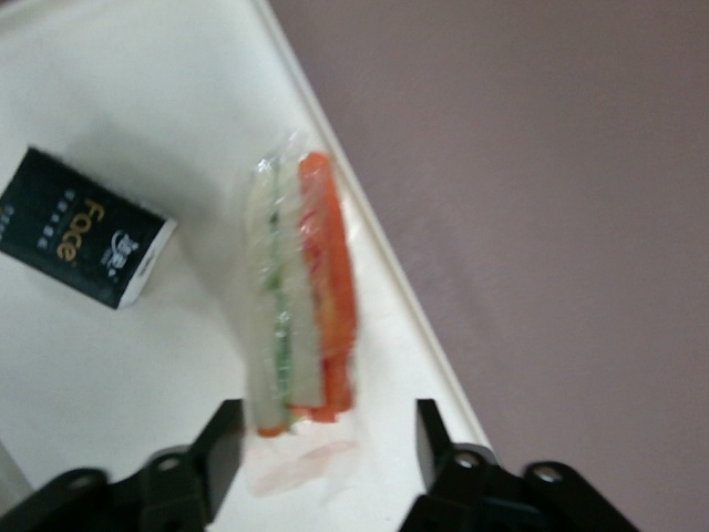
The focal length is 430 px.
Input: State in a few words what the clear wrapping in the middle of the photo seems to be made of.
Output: Thin transparent plastic
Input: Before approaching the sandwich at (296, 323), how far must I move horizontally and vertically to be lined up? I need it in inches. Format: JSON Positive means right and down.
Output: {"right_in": -0.6, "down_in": -1.2}
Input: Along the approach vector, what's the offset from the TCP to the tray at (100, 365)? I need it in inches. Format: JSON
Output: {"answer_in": 3.4}
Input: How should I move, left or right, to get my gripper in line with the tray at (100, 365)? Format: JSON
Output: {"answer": "left"}
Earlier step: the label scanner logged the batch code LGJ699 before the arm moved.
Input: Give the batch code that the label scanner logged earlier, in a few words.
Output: Batch code LGJ699
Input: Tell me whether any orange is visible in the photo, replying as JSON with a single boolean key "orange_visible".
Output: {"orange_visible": true}
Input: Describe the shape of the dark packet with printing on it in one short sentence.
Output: It is a flat rectangle.
